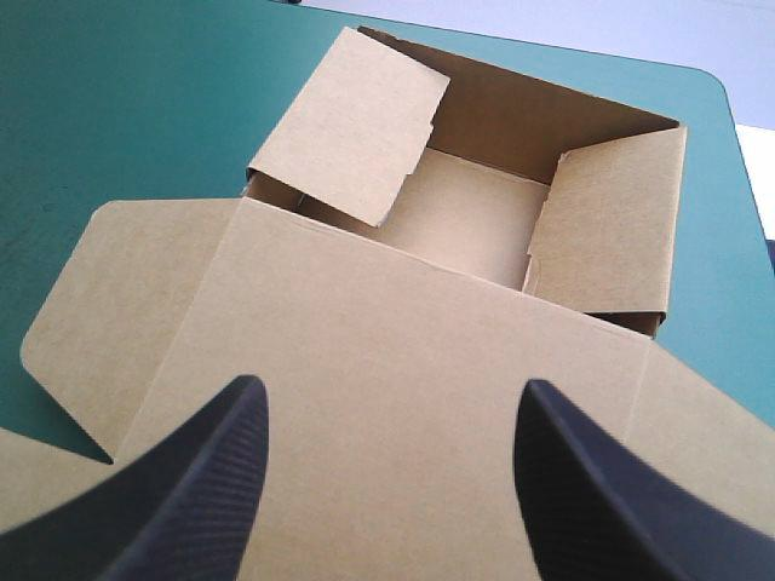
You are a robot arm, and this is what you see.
In this picture, the tray at (x=484, y=218) is left of the gripper or right?
=> right
From the tips of the fingers, how far forward along the approach axis is the tray at (x=484, y=218)? No need to be exact.
=> 0.37 m
